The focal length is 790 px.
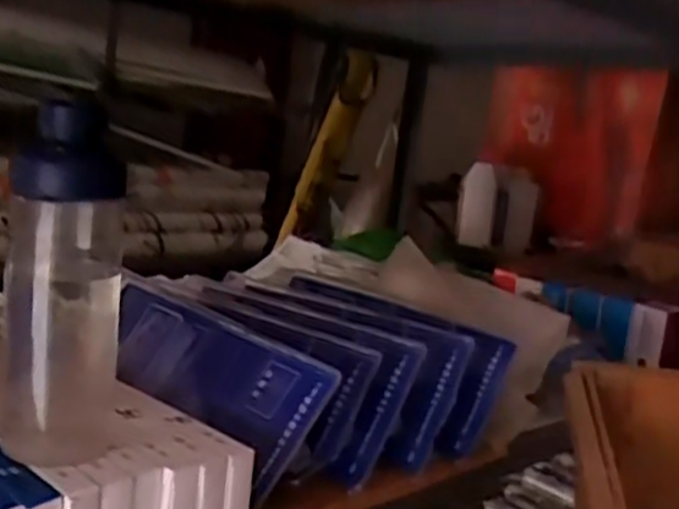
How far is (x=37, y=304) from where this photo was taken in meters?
0.489

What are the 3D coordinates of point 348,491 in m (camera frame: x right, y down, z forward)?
(0.007, 0.197, 0.657)

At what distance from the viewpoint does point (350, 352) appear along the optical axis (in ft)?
2.236

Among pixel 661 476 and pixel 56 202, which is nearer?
pixel 56 202

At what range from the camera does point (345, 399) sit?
2.189 feet

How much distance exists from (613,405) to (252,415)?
28.3 cm

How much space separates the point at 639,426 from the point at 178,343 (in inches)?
16.00

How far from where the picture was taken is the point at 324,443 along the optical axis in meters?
0.636

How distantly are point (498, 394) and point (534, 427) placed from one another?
10.8cm

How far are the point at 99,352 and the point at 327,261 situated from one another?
2.721 feet

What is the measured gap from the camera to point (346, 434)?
26.21 inches

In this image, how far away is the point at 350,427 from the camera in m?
0.666

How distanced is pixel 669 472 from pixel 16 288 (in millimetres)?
508

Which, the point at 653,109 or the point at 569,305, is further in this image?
the point at 653,109

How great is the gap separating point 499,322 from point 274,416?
324 mm

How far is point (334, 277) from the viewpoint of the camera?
4.428 feet

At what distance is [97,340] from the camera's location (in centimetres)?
52.9

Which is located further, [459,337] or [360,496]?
[459,337]

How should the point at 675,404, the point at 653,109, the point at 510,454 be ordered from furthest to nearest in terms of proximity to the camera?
the point at 653,109, the point at 510,454, the point at 675,404

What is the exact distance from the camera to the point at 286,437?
604 mm

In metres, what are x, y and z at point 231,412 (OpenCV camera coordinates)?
(-0.087, 0.128, 0.642)

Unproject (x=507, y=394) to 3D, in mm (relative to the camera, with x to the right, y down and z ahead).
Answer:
(167, 140, 784)

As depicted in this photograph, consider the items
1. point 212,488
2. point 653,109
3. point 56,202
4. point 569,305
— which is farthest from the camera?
point 653,109
